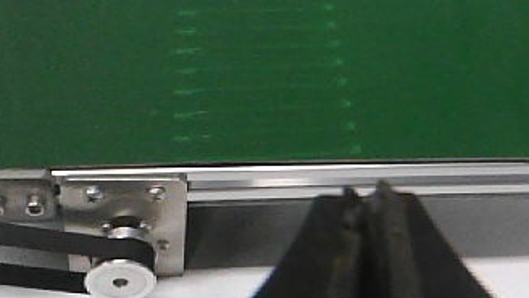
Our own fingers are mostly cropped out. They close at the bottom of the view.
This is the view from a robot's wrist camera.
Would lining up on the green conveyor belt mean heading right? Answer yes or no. No.
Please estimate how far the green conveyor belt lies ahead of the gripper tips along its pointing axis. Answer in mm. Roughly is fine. Roughly 251 mm.
